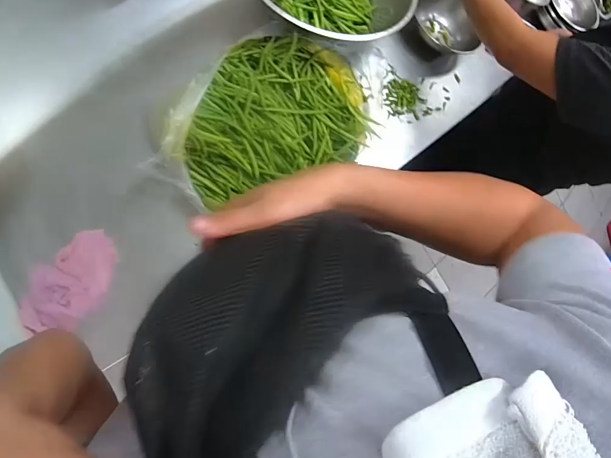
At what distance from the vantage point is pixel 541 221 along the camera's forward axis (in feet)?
1.039

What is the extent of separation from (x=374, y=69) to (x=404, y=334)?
560mm

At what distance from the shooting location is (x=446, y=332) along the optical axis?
212 mm

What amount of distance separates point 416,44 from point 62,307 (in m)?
0.847

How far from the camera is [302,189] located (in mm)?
305

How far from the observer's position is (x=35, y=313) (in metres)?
0.527

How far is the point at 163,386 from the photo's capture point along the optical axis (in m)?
0.194

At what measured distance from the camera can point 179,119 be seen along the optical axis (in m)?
0.517

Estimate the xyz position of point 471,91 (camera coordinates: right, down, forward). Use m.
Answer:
(0.372, -0.293, 0.741)

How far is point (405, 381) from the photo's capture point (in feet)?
0.628

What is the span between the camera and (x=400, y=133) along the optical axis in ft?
2.317

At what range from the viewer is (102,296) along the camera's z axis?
1.872 ft

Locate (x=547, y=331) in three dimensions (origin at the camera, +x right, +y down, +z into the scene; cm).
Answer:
(13.6, 6.0, 17.7)

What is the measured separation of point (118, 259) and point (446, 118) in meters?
0.685

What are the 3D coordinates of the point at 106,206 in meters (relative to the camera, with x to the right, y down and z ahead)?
(-0.331, -0.033, 0.572)
